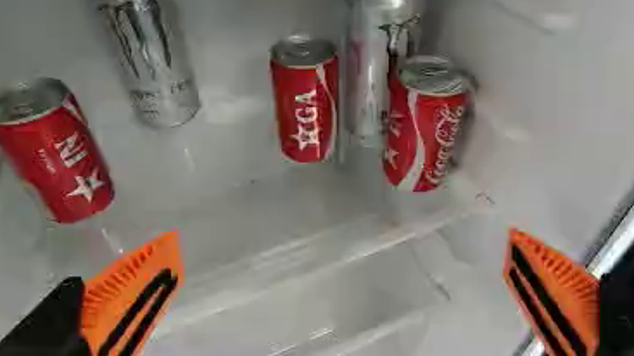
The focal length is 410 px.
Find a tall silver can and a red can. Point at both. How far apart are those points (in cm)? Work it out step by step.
Tall silver can: at (147, 47), depth ≈ 35.5 cm
Red can: at (52, 158), depth ≈ 28.5 cm
Gap in the image plane ≈ 10.0 cm
Depth gap = 35.5 − 28.5 = 7.0 cm
Straight-line distance = √(gap in the image plane² + depth gap²) = √(10.0² + 7.0²) = 12.2 cm
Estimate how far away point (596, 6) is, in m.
0.218
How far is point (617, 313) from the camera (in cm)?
12.0
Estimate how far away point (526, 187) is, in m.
0.307
